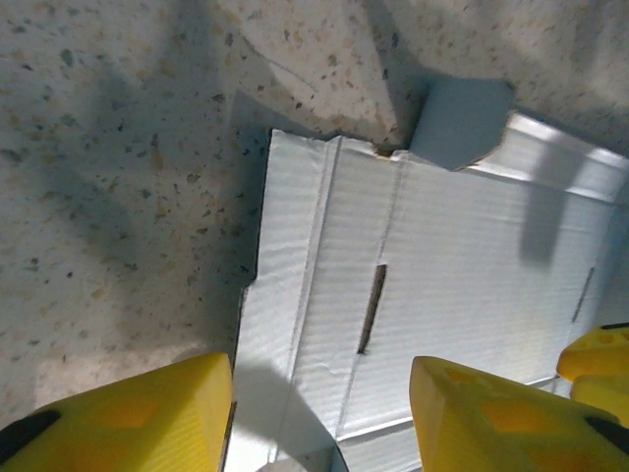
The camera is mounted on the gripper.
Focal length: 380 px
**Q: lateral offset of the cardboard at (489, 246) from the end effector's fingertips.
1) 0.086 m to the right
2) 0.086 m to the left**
1

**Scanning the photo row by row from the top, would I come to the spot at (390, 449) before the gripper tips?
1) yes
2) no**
2

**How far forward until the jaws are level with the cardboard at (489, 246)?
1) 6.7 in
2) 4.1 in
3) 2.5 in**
2

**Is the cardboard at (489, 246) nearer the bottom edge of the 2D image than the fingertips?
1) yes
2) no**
2

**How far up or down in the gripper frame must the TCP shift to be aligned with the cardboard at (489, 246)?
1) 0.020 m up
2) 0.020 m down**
2

